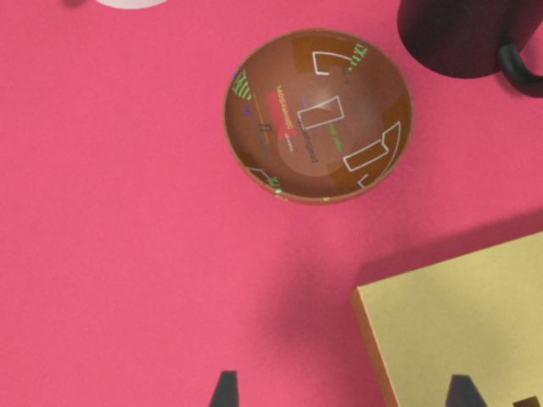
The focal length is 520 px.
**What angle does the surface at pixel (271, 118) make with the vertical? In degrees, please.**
55 deg.

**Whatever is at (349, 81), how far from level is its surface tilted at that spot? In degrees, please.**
48 deg.

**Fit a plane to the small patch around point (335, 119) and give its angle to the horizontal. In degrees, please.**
1 deg.

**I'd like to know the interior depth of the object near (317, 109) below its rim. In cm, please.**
3.3 cm.

